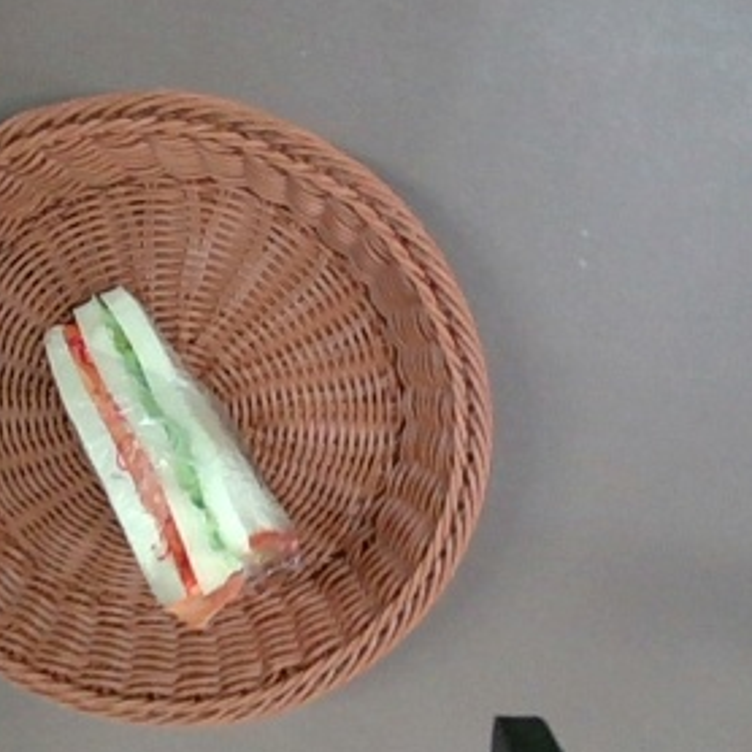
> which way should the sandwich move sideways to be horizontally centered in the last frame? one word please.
right
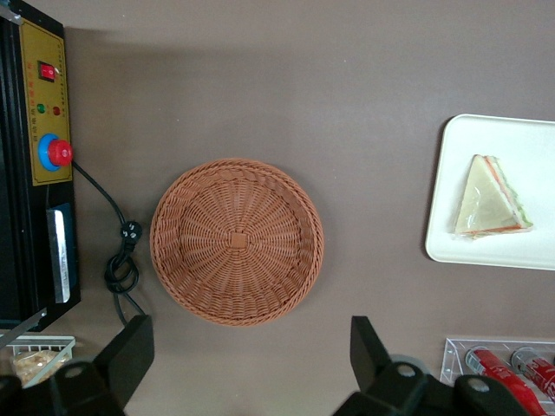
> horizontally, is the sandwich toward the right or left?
right
